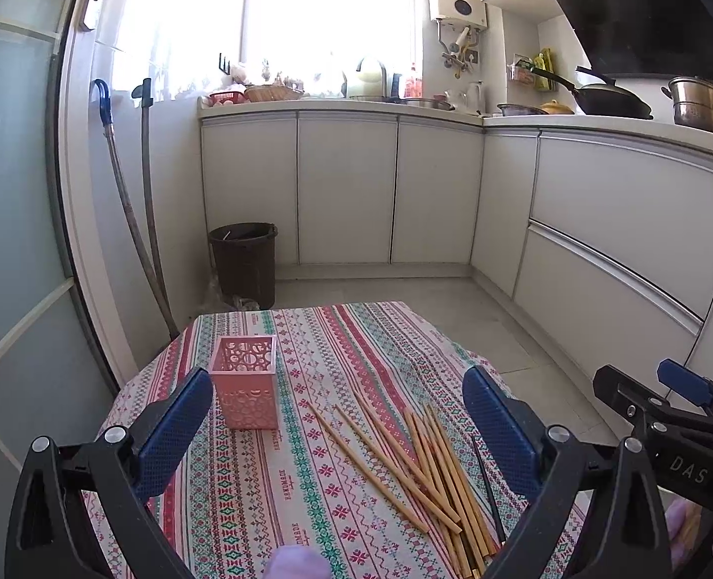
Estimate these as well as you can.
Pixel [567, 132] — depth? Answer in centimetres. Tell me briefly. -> Approximately 69.0 cm.
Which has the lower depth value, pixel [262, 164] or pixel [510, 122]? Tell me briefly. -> Closer: pixel [510, 122]
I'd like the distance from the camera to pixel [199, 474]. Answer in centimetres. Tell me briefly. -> Pixel [199, 474] sits about 27.6 cm away.
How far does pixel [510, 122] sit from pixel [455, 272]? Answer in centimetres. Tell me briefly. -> Straight line: 76.3 cm.
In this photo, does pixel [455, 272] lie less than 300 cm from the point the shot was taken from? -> Yes.
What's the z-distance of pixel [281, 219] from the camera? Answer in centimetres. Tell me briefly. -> 123.7 cm, roughly.
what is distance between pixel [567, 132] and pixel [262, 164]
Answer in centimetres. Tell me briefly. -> Estimated: 111.4 cm.
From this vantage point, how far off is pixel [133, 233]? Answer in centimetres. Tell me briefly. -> 50.7 cm.
